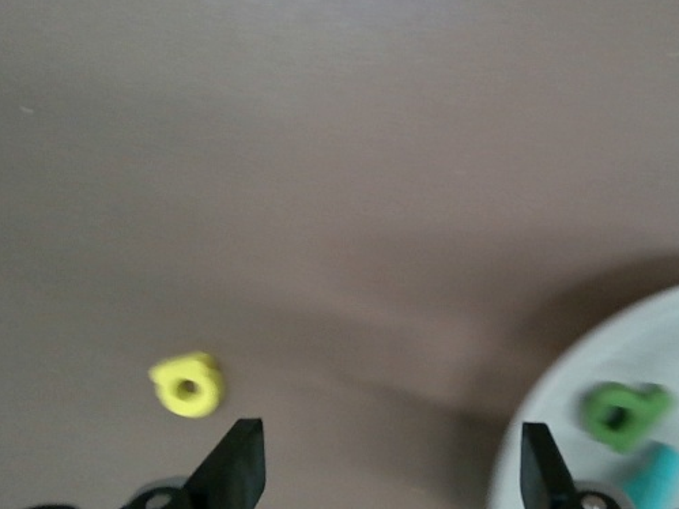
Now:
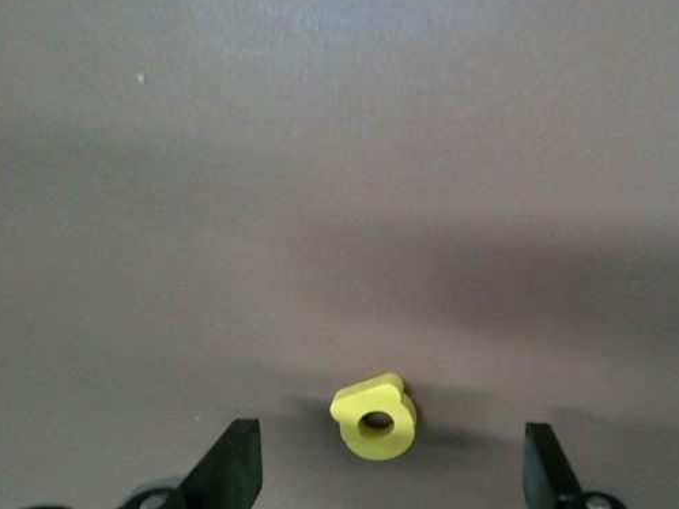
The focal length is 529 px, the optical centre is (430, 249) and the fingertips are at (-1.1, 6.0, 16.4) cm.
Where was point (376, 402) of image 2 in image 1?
[186, 373]
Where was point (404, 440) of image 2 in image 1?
[211, 405]
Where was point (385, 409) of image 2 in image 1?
[195, 379]
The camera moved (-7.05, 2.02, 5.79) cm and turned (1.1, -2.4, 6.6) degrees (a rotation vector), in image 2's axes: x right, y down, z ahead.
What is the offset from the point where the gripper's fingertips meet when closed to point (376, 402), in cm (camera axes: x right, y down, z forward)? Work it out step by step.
Same point in image 1: (186, 373)
Lens distortion: small
Without the rotation = (186, 373) rotated by (-1.1, 2.4, -6.6) degrees = (227, 407)
Disparity in x = 227 − 376 = -149 px
Pixels from centre = 227 − 430 = -203 px
Depth = (focal length × move right − pixels from centre × move ahead) / disparity = (529 × (-7.05) − (-203) × 5.79) / (-149) = (-3729.45 − (-1175.37)) / (-149) = -2554.08 / (-149) = 17.1 cm
Right of the camera = (x − centre x) × depth / focal length = (376 − 430) × 17.1 / 529 = -1.7 cm
Down from the camera = (y − centre y) × depth / focal length = (402 − 249) × 17.1 / 529 = 4.9 cm
From the fingertips = (right, down, depth) − fingertips = (-1.7, 4.9, 17.1) − (-1.1, 6.0, 16.4) = (-0.6, -1.1, 0.7) cm
Between the fingers? maybe
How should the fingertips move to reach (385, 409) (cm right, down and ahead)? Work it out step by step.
Same point in image 1: (195, 379)
Lens distortion: small
Without the rotation = (195, 379) rotated by (-1.1, 2.4, -6.6) degrees = (237, 412)
Disparity in x = 237 − 385 = -148 px
Pixels from centre = 237 − 430 = -193 px
Depth = (focal length × move right − pixels from centre × move ahead) / disparity = (529 × (-7.05) − (-193) × 5.79) / (-148) = (-3729.45 − (-1117.47)) / (-148) = -2611.98 / (-148) = 17.6 cm
Right of the camera = (x − centre x) × depth / focal length = (385 − 430) × 17.6 / 529 = -1.5 cm
Down from the camera = (y − centre y) × depth / focal length = (409 − 249) × 17.6 / 529 = 5.3 cm
From the fingertips = (right, down, depth) − fingertips = (-1.5, 5.3, 17.6) − (-1.1, 6.0, 16.4) = (-0.4, -0.7, 1.2) cm
Between the fingers? maybe
